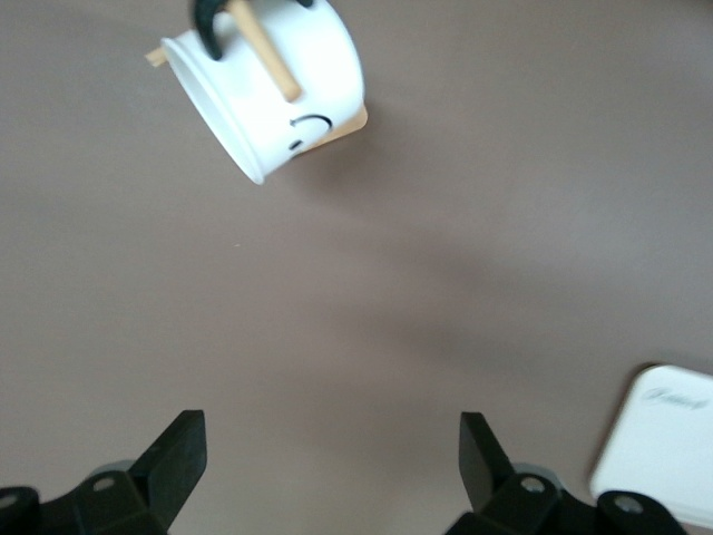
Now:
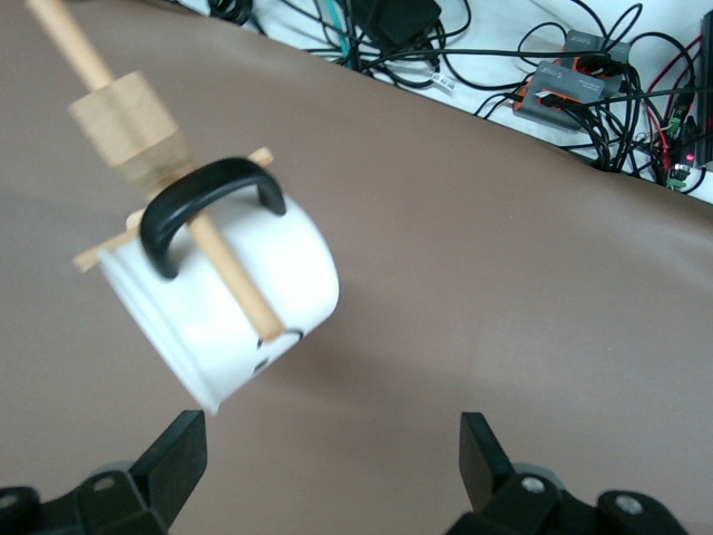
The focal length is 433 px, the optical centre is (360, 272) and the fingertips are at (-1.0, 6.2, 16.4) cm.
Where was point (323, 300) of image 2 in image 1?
[348, 94]
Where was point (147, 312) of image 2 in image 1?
[205, 87]
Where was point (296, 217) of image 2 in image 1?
[324, 11]
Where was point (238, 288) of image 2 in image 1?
[267, 58]
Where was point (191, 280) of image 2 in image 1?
[235, 62]
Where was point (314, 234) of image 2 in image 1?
[341, 29]
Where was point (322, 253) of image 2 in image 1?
[347, 47]
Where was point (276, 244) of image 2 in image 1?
[306, 35]
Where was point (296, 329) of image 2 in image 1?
[324, 117]
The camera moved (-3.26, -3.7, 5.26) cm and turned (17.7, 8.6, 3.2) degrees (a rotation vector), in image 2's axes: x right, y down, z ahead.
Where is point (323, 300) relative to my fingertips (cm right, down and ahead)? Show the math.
In image 1: (348, 94)
Lens distortion: small
Without the rotation = (348, 94) rotated by (-17.7, -8.6, -3.2) degrees = (279, 238)
Disparity in y = 238 - 300 = -62 px
Pixels from centre = 238 - 272 = -34 px
Depth = (focal length * move down - pixels from centre * move ahead) / disparity = (433 * (-3.7) - (-34) * 5.26) / (-62) = (-1602.1 - (-178.84)) / (-62) = -1423.26 / (-62) = 23.0 cm
Right of the camera = (x - centre x) * depth / focal length = (323 - 360) * 23.0 / 433 = -2.0 cm
Down from the camera = (y - centre y) * depth / focal length = (300 - 272) * 23.0 / 433 = 1.5 cm
From the fingertips = (right, down, depth) - fingertips = (-2.0, 1.5, 23.0) - (-1.0, 6.2, 16.4) = (-1.0, -4.7, 6.6) cm
Would the fingertips close on that exact spot? no
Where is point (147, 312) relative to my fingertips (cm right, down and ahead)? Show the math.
In image 1: (205, 87)
Lens distortion: small
Without the rotation = (205, 87) rotated by (-17.7, -8.6, -3.2) degrees = (136, 234)
Disparity in y = 234 - 312 = -78 px
Pixels from centre = 234 - 272 = -38 px
Depth = (focal length * move down - pixels from centre * move ahead) / disparity = (433 * (-3.7) - (-38) * 5.26) / (-78) = (-1602.1 - (-199.88)) / (-78) = -1402.22 / (-78) = 18.0 cm
Right of the camera = (x - centre x) * depth / focal length = (147 - 360) * 18.0 / 433 = -8.9 cm
Down from the camera = (y - centre y) * depth / focal length = (312 - 272) * 18.0 / 433 = 1.7 cm
From the fingertips = (right, down, depth) - fingertips = (-8.9, 1.7, 18.0) - (-1.0, 6.2, 16.4) = (-7.9, -4.5, 1.6) cm
Would the fingertips close on that exact spot? no
